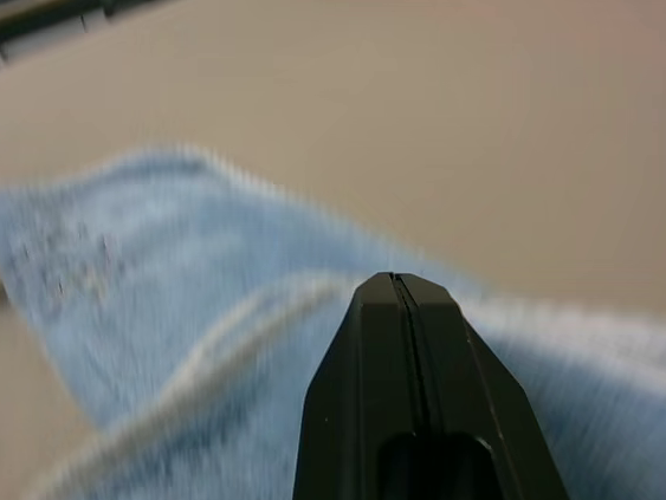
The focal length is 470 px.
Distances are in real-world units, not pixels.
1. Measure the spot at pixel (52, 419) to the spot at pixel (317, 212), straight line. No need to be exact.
Approx. 0.11 m.
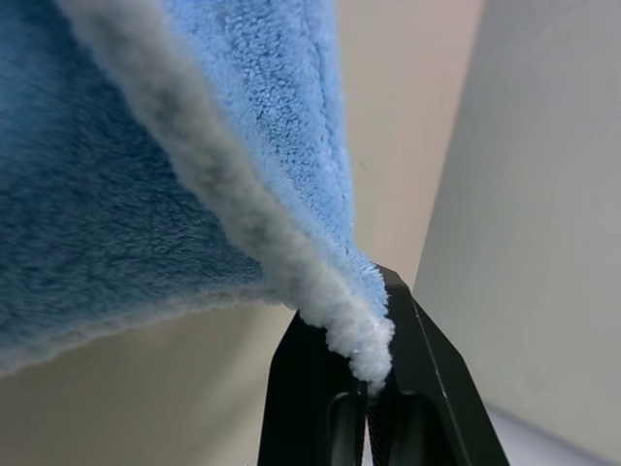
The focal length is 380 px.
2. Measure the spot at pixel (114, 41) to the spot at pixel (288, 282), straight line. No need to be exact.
Approx. 0.05 m.
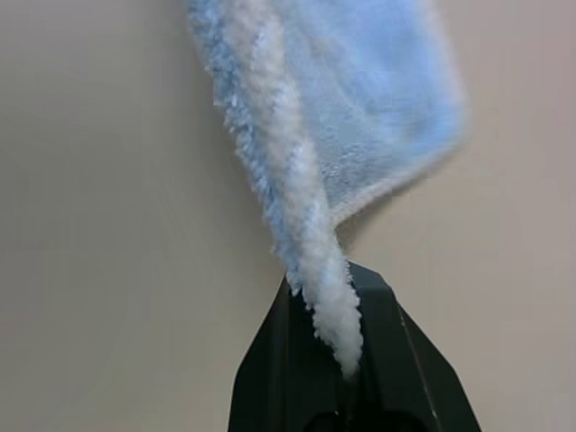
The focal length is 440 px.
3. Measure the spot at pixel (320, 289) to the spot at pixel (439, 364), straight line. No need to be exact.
Approx. 0.02 m.
